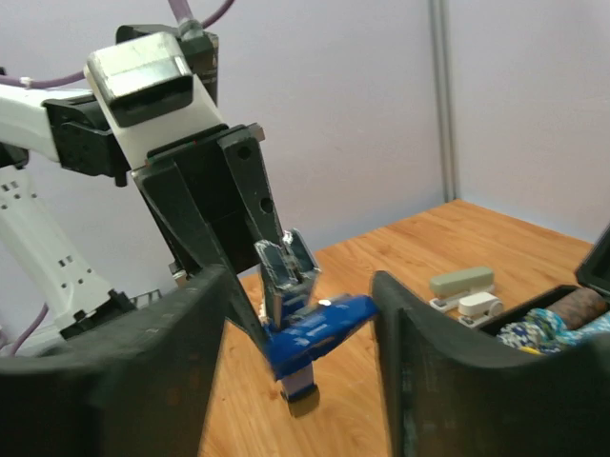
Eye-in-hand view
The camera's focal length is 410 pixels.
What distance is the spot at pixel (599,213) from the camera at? The camera is 666 millimetres from the spot at pixel (599,213).
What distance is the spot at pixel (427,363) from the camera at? The camera is 76 millimetres from the spot at pixel (427,363).
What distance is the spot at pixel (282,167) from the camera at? The camera is 862 millimetres from the spot at pixel (282,167).
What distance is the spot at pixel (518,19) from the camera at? The camera is 704 millimetres from the spot at pixel (518,19).
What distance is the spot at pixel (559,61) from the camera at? The camera is 654 millimetres from the spot at pixel (559,61).
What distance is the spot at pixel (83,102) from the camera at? The camera is 334 millimetres from the spot at pixel (83,102).
